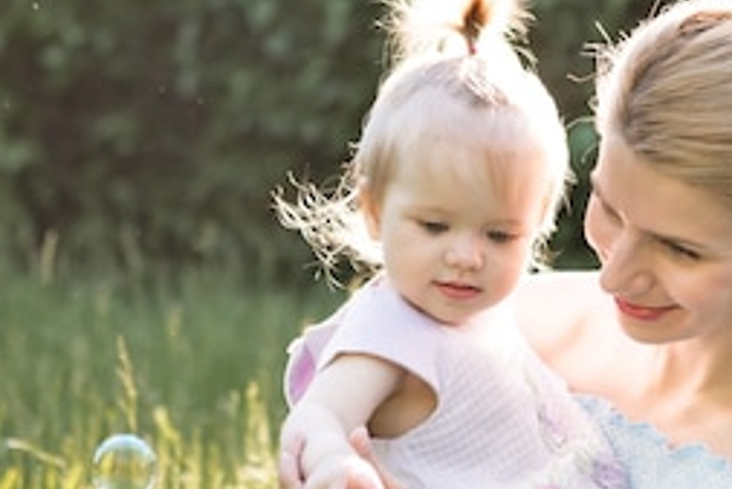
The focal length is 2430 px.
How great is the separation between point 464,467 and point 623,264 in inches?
10.3

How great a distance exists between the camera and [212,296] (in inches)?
275

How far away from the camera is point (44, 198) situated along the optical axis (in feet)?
26.9

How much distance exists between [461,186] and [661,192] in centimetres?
21

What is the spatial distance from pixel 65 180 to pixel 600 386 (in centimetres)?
561

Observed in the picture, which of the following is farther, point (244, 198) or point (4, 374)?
point (244, 198)

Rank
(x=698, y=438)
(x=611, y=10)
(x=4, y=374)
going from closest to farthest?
(x=698, y=438) → (x=4, y=374) → (x=611, y=10)

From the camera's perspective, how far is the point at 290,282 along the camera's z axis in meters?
7.73

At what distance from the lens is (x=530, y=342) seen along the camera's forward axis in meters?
2.77

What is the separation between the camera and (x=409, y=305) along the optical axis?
2.47 metres

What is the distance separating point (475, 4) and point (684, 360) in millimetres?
466

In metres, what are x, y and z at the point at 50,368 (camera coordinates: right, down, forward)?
(-0.71, 0.28, 5.49)

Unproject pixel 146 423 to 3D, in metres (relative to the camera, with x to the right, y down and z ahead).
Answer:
(-0.45, 0.37, 4.97)

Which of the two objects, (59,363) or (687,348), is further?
(59,363)

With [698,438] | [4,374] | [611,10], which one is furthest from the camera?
[611,10]

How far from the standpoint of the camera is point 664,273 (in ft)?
8.05

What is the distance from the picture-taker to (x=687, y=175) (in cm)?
243

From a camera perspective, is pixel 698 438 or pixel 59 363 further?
pixel 59 363

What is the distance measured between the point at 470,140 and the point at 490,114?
34 millimetres

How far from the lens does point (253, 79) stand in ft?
25.7

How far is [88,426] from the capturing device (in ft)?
15.7

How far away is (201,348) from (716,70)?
357cm

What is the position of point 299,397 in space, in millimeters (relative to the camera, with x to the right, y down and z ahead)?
(-71, 164, 2594)
